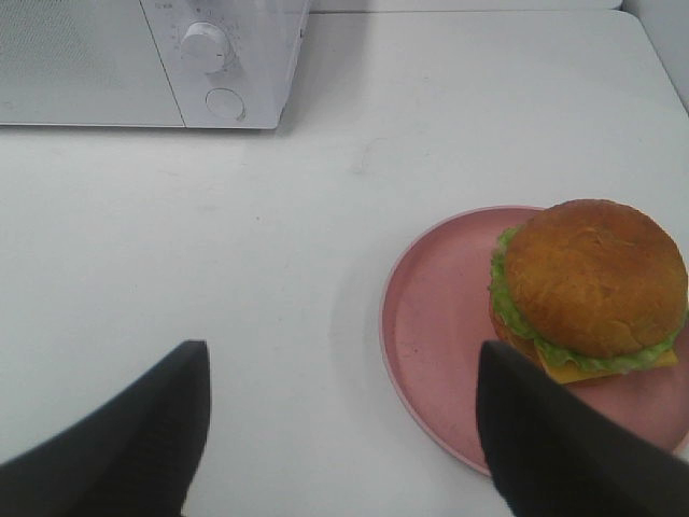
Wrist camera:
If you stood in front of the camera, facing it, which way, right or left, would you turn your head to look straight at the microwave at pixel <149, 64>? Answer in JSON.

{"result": "right"}

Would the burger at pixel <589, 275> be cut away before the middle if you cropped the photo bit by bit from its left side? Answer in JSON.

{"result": "no"}

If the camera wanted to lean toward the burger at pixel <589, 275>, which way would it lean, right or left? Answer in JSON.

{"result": "right"}

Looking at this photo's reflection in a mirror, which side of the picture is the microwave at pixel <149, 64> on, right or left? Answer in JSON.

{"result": "right"}

